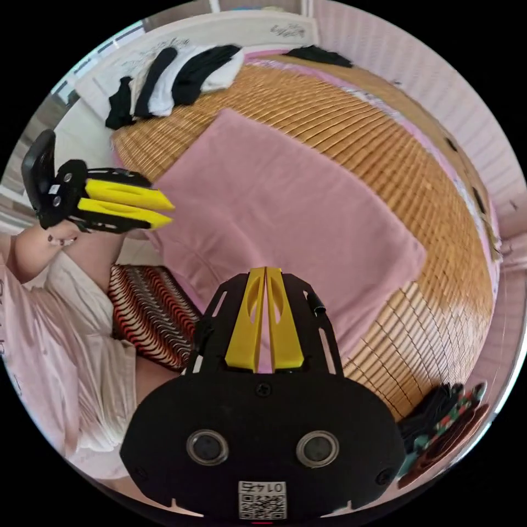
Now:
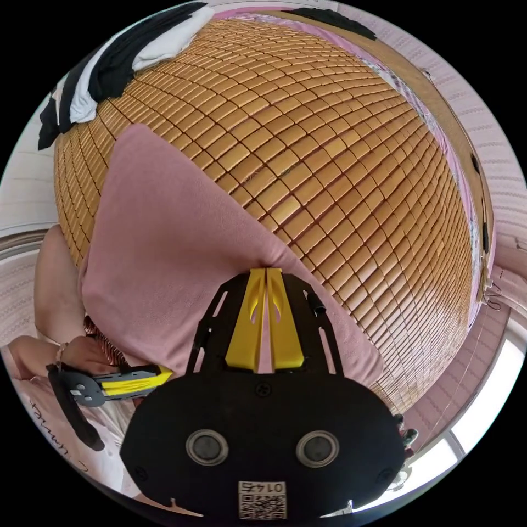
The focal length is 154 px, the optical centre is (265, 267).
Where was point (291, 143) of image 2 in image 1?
[311, 127]
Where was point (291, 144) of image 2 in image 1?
[311, 128]
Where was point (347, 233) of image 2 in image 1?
[353, 164]
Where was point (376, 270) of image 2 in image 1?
[382, 187]
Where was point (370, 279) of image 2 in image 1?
[380, 191]
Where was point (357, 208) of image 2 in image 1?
[355, 154]
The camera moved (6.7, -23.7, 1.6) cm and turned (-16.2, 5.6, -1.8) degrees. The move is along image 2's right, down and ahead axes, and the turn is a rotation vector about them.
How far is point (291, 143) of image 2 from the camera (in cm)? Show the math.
Match in image 1: (311, 127)
Lens distortion: too large to triangulate
Estimated depth ≈ 15.9 cm
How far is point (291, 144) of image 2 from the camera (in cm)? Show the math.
Match in image 1: (311, 128)
Lens distortion: too large to triangulate
Estimated depth ≈ 15.9 cm
